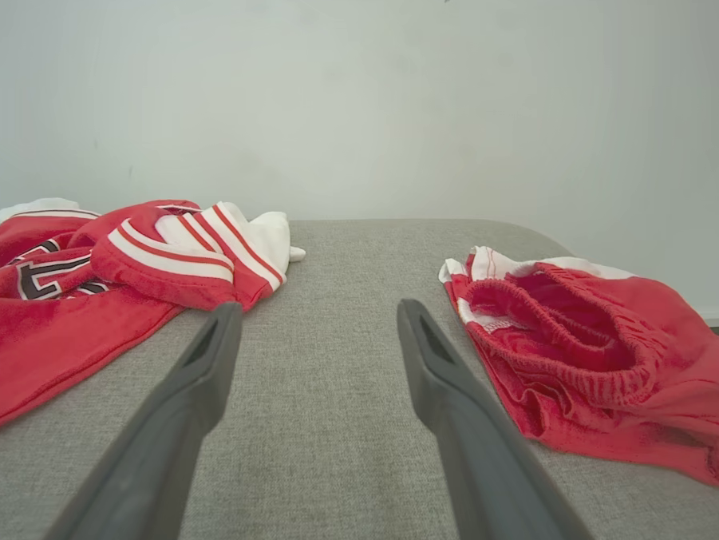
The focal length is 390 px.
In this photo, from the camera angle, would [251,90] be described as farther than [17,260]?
Yes

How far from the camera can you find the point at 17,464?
14.2 cm

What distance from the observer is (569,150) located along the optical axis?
1.889ft

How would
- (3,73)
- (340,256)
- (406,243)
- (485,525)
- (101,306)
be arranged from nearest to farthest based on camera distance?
(485,525)
(101,306)
(340,256)
(406,243)
(3,73)

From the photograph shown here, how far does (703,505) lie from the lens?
165 millimetres

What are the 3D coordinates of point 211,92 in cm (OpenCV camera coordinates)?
(-17.9, -21.4, 46.9)

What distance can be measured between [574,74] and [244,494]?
606 mm

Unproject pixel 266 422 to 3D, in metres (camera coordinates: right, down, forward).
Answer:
(-0.044, 0.072, 0.175)

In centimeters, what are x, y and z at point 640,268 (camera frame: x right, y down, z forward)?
(49.1, -0.3, 69.7)

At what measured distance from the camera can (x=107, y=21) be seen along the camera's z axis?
418 mm

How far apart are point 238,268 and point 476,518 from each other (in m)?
0.208

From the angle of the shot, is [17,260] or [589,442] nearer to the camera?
[589,442]

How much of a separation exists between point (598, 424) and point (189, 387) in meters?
0.185

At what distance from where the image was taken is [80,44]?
423 millimetres

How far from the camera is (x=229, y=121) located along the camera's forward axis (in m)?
0.488

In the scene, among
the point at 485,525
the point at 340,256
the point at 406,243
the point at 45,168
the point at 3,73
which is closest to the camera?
the point at 485,525

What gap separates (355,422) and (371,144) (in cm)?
42.3

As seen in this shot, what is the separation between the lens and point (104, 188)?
49.7 centimetres

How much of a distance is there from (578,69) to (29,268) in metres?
0.626

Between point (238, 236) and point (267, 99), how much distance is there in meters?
0.290

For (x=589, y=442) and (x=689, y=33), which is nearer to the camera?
(x=589, y=442)

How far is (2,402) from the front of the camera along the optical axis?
0.519 ft

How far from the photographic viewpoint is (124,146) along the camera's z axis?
47.9 centimetres
